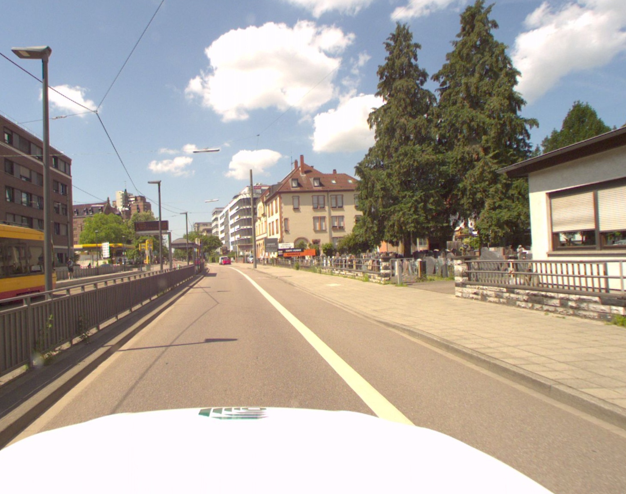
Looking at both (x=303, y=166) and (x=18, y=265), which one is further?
(x=303, y=166)

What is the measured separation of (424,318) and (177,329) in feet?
17.1

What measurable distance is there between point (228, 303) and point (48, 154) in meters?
8.17

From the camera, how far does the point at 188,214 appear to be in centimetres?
2830

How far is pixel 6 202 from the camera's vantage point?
1511 inches

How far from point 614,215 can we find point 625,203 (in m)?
0.34

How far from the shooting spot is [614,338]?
7.04m

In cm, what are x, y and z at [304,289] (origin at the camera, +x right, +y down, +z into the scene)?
(-53, 187, 1859)

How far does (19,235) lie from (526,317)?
57.7ft

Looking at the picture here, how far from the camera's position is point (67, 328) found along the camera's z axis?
19.8ft

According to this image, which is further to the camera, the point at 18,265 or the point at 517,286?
the point at 18,265

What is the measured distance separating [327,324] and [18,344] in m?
6.09

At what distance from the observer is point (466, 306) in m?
10.8

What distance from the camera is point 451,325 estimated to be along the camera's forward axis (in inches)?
330

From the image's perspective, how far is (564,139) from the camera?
2490 cm

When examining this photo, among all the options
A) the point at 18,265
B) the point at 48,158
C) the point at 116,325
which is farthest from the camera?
the point at 18,265

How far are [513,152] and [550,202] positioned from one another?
16665 millimetres

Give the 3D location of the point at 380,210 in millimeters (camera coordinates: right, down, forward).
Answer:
(3691, -2147, 25930)

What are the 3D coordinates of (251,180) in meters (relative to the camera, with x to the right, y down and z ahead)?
(-8.05, -8.18, 51.24)

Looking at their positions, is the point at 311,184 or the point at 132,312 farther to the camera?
the point at 311,184

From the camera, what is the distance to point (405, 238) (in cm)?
2668

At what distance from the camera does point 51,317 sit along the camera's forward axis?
18.0ft

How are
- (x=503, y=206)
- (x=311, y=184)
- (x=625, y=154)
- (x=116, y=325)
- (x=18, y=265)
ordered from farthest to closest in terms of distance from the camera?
(x=311, y=184) > (x=503, y=206) > (x=18, y=265) > (x=625, y=154) > (x=116, y=325)
